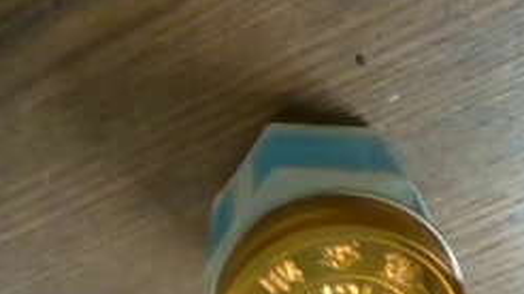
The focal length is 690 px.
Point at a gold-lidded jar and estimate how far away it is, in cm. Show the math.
Location: (333, 267)
Edges: (209, 283), (461, 283)
Span in pixels = 461 - 209 = 252 px
Physical span ≈ 3.7 cm
Depth = focal length · physical span / span in pixels = 690 · 3.7 / 252 = 10.1 cm
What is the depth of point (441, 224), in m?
0.15
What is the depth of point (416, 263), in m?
0.10
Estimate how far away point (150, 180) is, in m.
0.15
